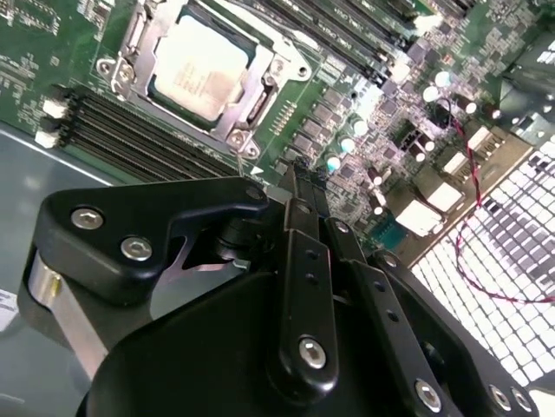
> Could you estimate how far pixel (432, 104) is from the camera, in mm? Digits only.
197
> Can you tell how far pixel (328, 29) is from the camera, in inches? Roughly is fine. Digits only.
7
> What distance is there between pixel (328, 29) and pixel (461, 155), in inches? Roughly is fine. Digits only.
4
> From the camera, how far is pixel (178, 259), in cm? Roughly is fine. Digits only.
9
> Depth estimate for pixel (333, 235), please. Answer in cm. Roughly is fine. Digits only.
12
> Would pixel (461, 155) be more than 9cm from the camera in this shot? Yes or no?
Yes.
